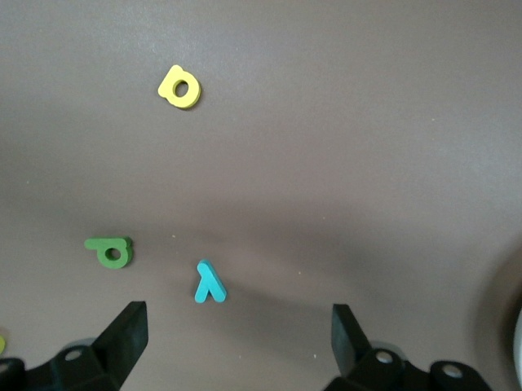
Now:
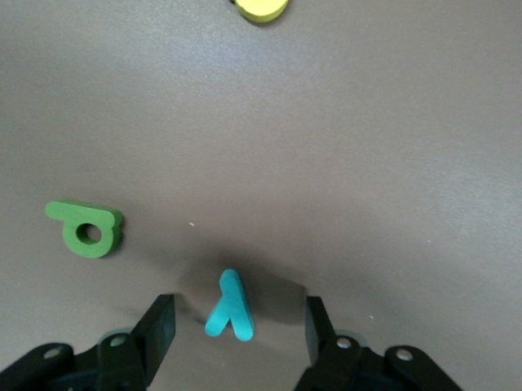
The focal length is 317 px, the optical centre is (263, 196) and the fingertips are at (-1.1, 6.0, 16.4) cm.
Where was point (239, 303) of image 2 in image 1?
[212, 279]
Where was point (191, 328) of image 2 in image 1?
[187, 301]
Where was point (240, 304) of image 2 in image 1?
[213, 279]
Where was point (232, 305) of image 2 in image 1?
[208, 282]
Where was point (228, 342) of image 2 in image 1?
[212, 304]
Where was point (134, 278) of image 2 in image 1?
[146, 276]
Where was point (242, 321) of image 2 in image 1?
[217, 289]
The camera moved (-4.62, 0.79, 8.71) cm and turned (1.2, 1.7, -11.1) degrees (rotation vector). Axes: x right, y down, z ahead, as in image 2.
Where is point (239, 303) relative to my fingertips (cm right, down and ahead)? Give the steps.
Same point in image 1: (212, 279)
Lens distortion: small
Without the rotation = (212, 279) rotated by (-1.2, -1.7, 11.1) degrees = (186, 274)
Parallax in x = 186 - 239 = -53 px
Pixels from centre = 186 - 263 = -77 px
Depth = (focal length × move right - pixels from centre × move ahead) / parallax = (317 × (-4.62) - (-77) × 8.71) / (-53) = (-1464.54 - (-670.67)) / (-53) = -793.87 / (-53) = 15.0 cm
Right of the camera = (x - centre x) × depth / focal length = (239 - 263) × 15.0 / 317 = -1.1 cm
Down from the camera = (y - centre y) × depth / focal length = (303 - 196) × 15.0 / 317 = 5.1 cm
Offset = (right, down, depth) - fingertips = (-1.1, 5.1, 15.0) - (-1.1, 6.0, 16.4) = (0.0, -0.9, -1.4) cm
Between the fingers? maybe
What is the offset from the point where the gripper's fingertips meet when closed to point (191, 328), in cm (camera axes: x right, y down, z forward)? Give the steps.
Same point in image 1: (187, 301)
Lens distortion: small
Without the rotation = (187, 301) rotated by (-1.2, -1.7, 11.1) degrees = (157, 291)
Parallax in y = 291 - 328 = -37 px
Pixels from centre = 291 - 196 = 95 px
Depth = (focal length × move down - pixels from centre × move ahead) / parallax = (317 × 0.79 - 95 × 8.71) / (-37) = (250.43 - 827.45) / (-37) = -577.02 / (-37) = 15.6 cm
Right of the camera = (x - centre x) × depth / focal length = (191 - 263) × 15.6 / 317 = -3.5 cm
Down from the camera = (y - centre y) × depth / focal length = (328 - 196) × 15.6 / 317 = 6.5 cm
Offset = (right, down, depth) - fingertips = (-3.5, 6.5, 15.6) - (-1.1, 6.0, 16.4) = (-2.4, 0.5, -0.8) cm
Between the fingers? maybe
